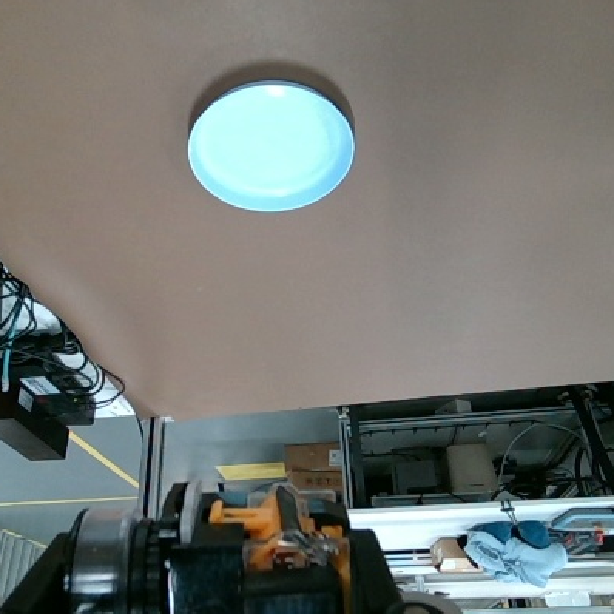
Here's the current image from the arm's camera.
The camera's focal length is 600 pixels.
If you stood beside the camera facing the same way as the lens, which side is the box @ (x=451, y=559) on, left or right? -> right
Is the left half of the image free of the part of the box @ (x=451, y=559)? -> yes
